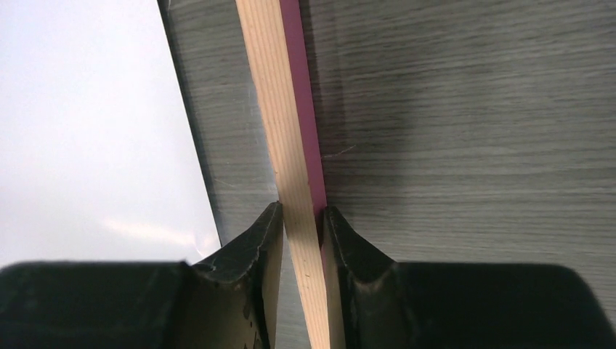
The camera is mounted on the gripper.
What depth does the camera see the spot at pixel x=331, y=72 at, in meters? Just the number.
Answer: 0.13
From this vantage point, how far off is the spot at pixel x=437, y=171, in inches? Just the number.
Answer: 5
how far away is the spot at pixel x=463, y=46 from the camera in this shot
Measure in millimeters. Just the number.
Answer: 108
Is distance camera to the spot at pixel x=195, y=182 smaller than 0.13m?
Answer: No.
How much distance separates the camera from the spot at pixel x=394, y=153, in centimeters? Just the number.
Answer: 13
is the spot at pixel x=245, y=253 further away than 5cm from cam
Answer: Yes.
